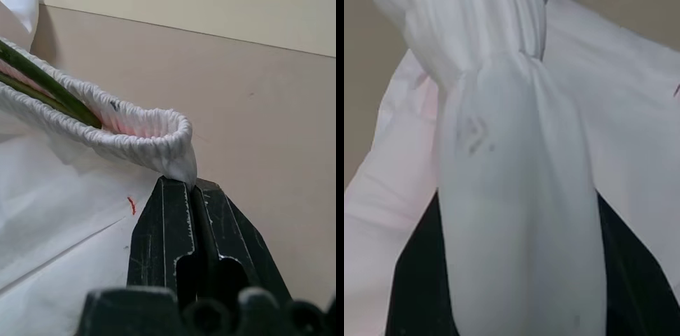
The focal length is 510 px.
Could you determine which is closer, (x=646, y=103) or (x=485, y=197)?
(x=485, y=197)

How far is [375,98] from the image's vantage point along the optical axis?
33.3 cm

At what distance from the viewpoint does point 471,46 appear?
0.263 feet

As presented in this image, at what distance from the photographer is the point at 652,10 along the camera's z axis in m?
0.354

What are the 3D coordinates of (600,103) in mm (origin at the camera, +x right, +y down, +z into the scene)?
(42, -32, 252)

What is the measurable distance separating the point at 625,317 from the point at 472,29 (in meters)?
0.049

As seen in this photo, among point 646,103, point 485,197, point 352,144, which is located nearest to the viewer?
point 485,197

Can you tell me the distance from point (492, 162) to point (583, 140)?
14 millimetres

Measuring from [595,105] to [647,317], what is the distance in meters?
0.193

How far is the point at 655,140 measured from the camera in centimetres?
24.5

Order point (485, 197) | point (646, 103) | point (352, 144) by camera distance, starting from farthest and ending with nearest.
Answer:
point (352, 144), point (646, 103), point (485, 197)

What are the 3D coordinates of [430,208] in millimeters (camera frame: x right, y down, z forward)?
(-12, 6, 76)

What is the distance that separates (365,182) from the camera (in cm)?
22.3

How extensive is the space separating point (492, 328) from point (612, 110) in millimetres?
198

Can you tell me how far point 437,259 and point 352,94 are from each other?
0.985ft

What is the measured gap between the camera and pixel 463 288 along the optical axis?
62mm

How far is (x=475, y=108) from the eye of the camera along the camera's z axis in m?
0.067

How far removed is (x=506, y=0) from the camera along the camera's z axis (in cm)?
8.4

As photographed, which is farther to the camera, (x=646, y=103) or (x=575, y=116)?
(x=646, y=103)

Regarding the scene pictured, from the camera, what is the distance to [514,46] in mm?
77

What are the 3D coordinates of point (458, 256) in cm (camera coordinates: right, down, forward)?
(-0.7, 1.1, 6.3)

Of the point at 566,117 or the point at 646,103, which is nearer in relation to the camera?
the point at 566,117
